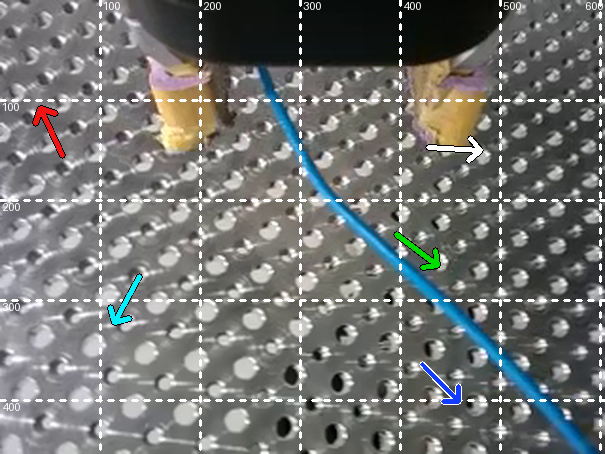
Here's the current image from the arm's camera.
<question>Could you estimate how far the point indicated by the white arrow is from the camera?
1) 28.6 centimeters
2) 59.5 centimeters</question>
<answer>1</answer>
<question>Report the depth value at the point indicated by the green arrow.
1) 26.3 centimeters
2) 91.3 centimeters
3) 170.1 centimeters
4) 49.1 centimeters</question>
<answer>1</answer>
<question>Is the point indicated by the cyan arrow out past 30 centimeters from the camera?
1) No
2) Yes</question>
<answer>1</answer>
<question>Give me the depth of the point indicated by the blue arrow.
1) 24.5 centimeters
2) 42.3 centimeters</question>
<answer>1</answer>
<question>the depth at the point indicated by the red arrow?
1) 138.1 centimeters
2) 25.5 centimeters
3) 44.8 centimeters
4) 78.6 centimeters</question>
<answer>2</answer>
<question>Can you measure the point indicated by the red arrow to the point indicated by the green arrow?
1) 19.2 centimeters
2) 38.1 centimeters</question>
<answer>1</answer>
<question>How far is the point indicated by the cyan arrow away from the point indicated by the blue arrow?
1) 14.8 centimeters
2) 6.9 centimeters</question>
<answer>1</answer>
